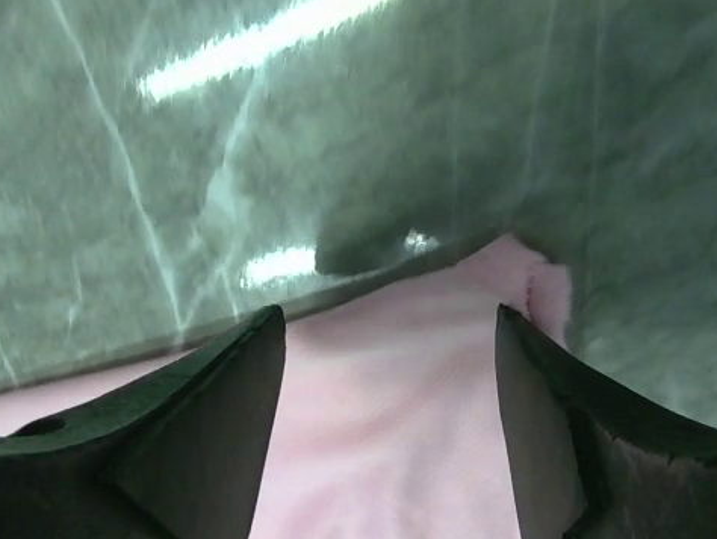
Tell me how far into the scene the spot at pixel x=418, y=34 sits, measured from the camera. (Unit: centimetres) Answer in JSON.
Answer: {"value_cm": 12.4}
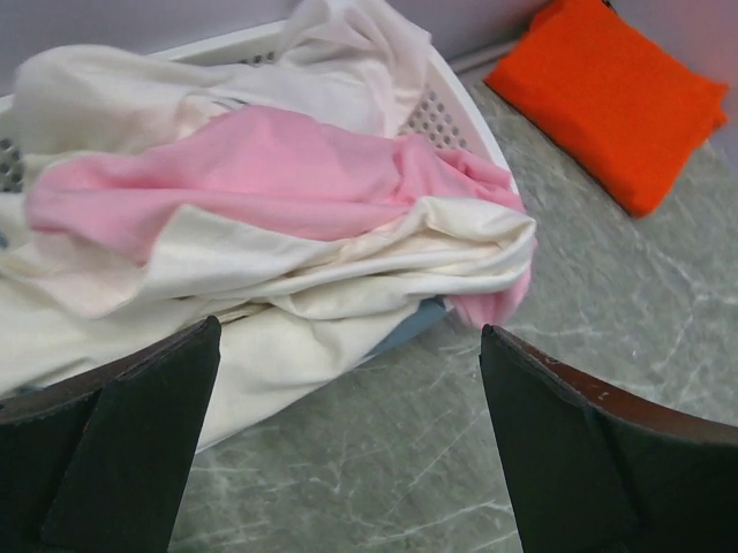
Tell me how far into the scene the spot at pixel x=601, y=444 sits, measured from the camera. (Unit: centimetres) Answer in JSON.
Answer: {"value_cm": 7.3}
